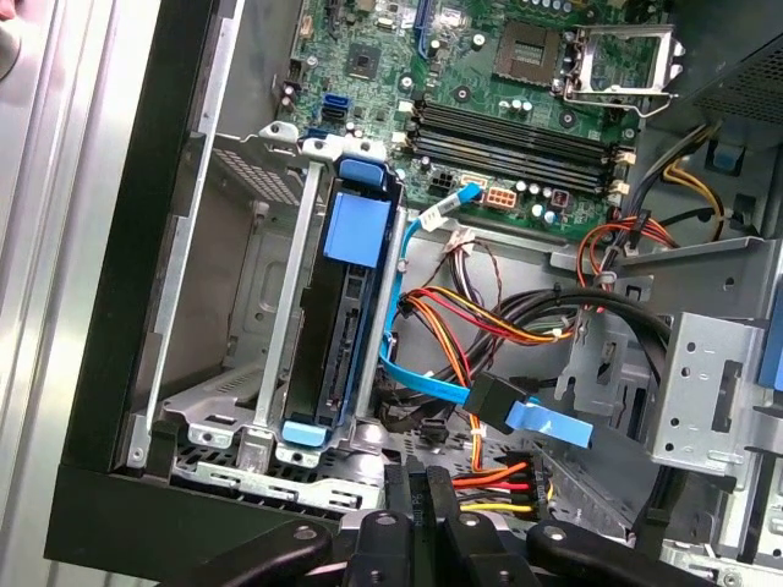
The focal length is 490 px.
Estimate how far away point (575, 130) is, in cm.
33.5
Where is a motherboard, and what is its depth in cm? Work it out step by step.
Location: (453, 82)
Endpoints: (289, 77), (637, 123)
Size in pixels = √((637 - 289)² + (123 - 77)²) = 351 px
Actual size ≈ 24.1 cm
Depth = focal length × actual size / size in pixels = 490 × 24.1 / 351 = 33.6 cm
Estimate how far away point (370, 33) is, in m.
0.331
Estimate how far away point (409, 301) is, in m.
0.312
